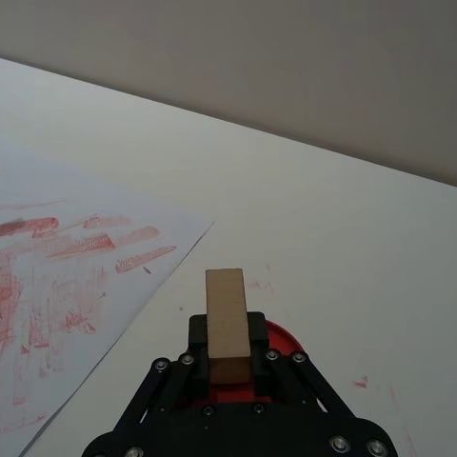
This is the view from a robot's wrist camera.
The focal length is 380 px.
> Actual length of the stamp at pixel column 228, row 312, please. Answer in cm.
5.0 cm
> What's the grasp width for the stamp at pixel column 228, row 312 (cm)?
1.7 cm
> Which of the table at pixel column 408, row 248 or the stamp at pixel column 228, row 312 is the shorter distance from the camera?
The stamp
